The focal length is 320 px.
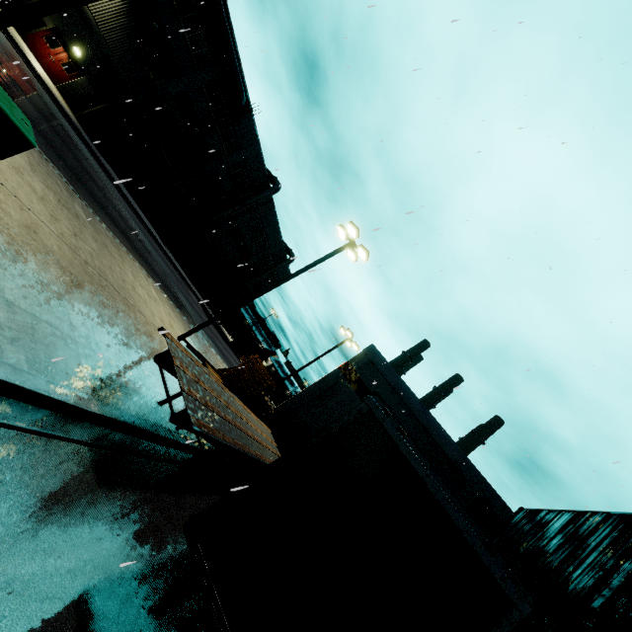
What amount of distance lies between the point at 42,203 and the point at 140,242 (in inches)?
612

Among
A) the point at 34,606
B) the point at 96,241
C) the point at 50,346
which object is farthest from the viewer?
the point at 96,241

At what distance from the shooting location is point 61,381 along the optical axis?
190 inches

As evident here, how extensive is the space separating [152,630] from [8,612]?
213 centimetres

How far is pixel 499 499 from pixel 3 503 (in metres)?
23.7

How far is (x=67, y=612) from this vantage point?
3.26 m

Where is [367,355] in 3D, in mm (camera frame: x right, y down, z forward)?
(4091, 3078, 24938)

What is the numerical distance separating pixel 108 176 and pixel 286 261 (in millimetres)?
28325

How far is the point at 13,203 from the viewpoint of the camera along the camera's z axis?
21.7 feet

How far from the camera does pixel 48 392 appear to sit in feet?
14.4

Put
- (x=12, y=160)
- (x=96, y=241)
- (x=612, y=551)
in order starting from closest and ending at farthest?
(x=612, y=551) → (x=12, y=160) → (x=96, y=241)

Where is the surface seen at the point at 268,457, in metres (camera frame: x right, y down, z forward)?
(-1.61, 4.78, 10.65)

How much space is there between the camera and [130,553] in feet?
15.0

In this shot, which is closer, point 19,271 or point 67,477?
point 67,477

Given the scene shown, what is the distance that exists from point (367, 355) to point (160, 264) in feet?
60.7

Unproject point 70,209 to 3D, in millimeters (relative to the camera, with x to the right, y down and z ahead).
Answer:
(-7857, -3399, 10117)

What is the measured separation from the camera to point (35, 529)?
135 inches

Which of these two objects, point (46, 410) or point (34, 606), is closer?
point (34, 606)

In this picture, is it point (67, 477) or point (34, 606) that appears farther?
point (67, 477)

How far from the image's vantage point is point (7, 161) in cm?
753

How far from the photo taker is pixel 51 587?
3256 millimetres

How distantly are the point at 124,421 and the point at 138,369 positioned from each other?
7.85 ft

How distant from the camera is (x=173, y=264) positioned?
35625 millimetres
